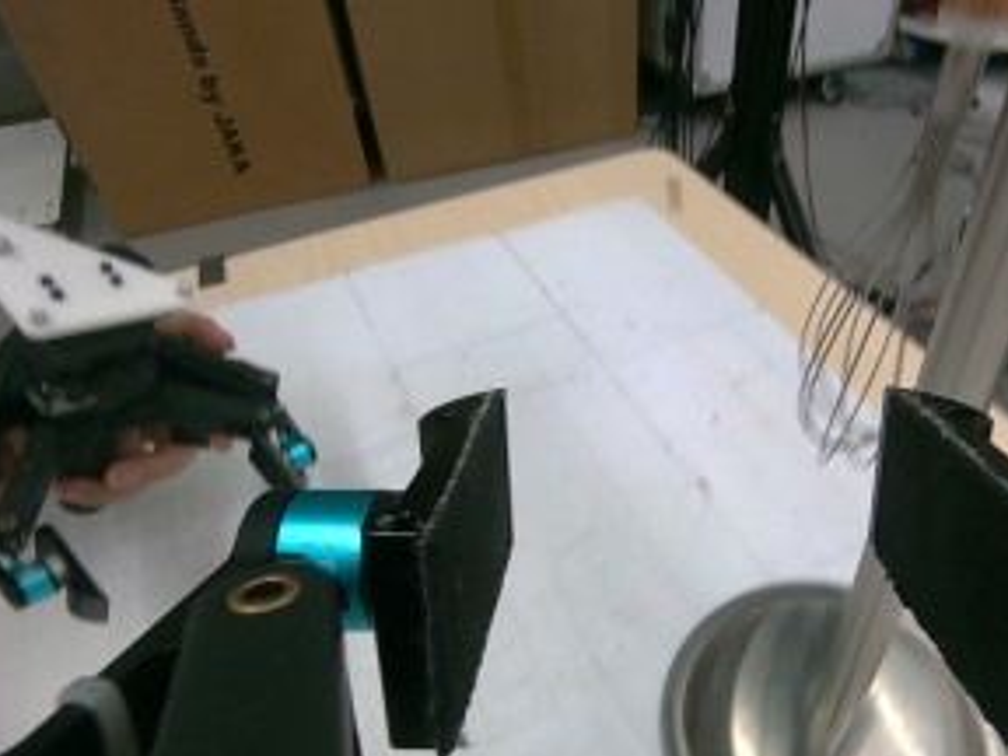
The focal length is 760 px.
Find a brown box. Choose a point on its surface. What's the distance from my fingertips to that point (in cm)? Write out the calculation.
Where the fingertips would meet: pixel (676, 463), depth ≈ 11.2 cm
Brown box: pixel (197, 85), depth ≈ 172.7 cm
Ahead = object depth − fingertip depth = 172.7 − 11.2 = 161.5 cm
Right of the fingertips ≈ -96.7 cm
Down from the fingertips ≈ -76.8 cm
Total distance = √(ahead² + right² + down²) = √(161.5² + (-96.7)² + (-76.8)²) = 203.3 cm
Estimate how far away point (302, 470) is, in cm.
37.3
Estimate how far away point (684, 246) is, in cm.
62.4
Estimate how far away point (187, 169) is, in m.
1.82
